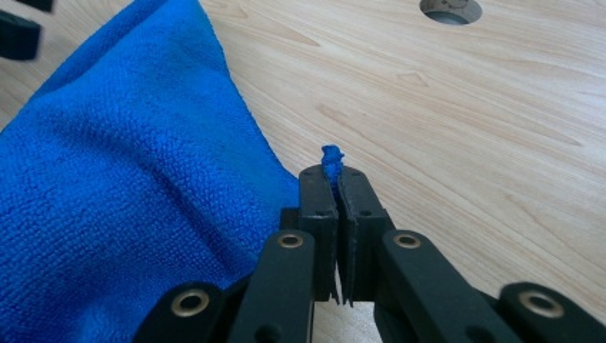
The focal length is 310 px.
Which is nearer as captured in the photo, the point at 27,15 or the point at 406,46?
the point at 406,46

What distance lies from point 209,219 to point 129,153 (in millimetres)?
48

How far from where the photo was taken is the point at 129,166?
12.7 centimetres

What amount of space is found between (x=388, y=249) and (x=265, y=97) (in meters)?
0.159

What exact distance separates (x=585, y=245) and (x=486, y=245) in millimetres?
46

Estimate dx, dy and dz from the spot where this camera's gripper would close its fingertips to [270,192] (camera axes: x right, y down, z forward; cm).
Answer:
(-2.3, 0.3, 2.8)

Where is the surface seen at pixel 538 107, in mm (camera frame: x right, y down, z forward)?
(148, -40, 193)

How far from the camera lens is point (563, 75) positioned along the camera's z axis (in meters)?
0.209

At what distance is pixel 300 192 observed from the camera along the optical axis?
0.090 metres

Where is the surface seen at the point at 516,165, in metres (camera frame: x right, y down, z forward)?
(0.119, -0.003, 0.171)

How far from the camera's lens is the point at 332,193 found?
90 millimetres

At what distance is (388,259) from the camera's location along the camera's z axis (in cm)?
6.6

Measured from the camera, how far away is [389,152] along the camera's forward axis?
0.584 feet

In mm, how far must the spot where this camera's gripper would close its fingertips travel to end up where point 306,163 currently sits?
64

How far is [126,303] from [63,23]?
266 millimetres

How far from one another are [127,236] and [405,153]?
0.467ft

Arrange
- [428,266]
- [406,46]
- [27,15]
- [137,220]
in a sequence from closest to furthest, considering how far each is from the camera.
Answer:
1. [428,266]
2. [137,220]
3. [406,46]
4. [27,15]

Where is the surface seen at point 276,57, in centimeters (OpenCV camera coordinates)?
(-1.9, -8.3, 22.7)

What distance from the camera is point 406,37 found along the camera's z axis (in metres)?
0.236

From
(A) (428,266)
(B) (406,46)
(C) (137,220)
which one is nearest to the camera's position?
(A) (428,266)

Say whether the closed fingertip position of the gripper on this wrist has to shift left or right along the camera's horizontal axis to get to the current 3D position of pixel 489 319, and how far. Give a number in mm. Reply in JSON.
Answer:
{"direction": "right", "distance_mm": 20}

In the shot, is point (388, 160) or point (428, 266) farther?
point (388, 160)

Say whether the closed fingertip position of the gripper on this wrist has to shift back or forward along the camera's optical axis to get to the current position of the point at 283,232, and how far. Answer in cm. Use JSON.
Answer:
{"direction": "back", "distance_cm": 3.9}

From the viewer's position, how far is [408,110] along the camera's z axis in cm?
19.5

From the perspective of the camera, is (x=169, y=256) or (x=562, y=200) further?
(x=562, y=200)

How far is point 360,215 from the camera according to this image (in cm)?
7.7

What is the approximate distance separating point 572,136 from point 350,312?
0.546 feet
